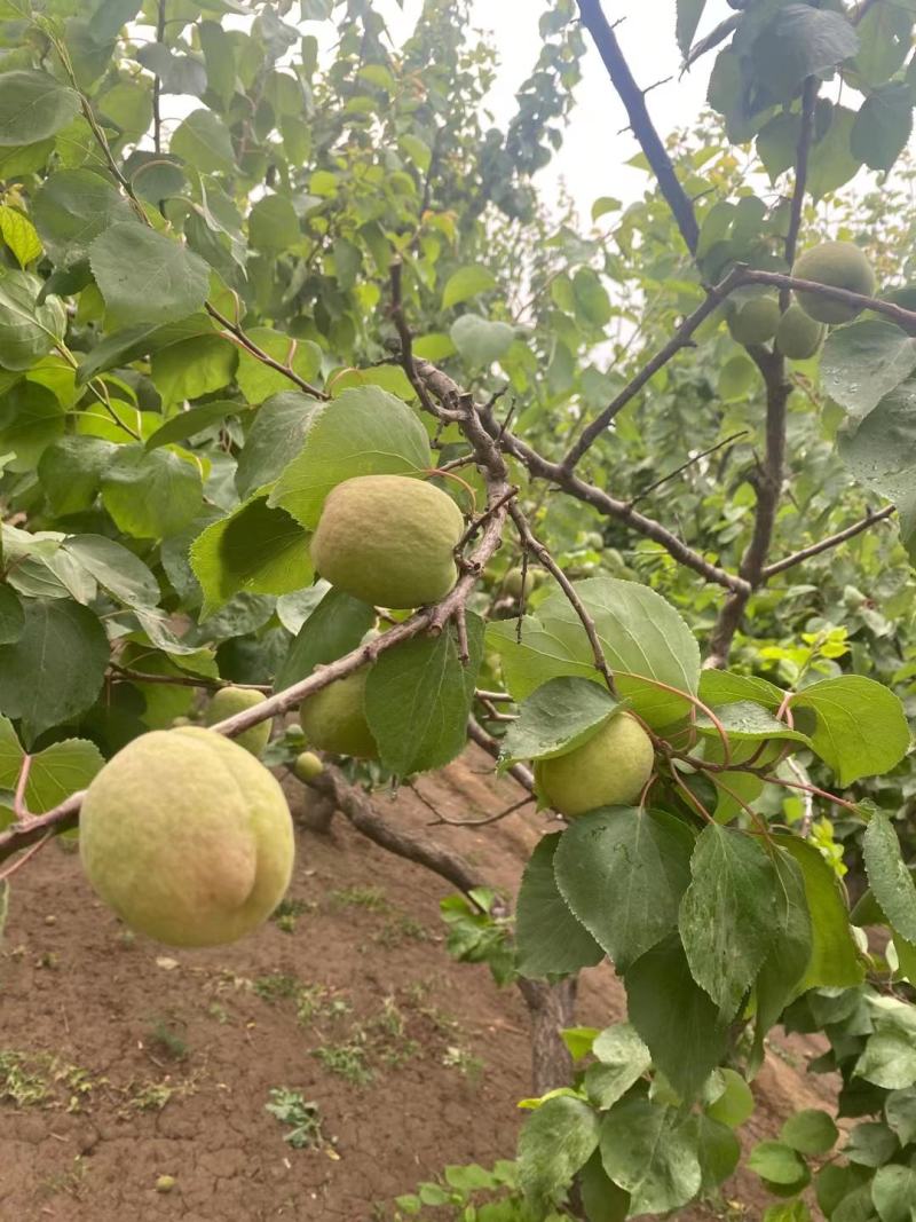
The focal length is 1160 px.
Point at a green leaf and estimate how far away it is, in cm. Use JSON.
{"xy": [622, 643], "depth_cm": 38.0}
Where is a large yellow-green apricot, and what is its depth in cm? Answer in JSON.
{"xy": [187, 838], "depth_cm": 26.8}
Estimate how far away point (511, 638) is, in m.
0.38
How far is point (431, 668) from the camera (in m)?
0.34
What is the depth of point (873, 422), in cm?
38.0
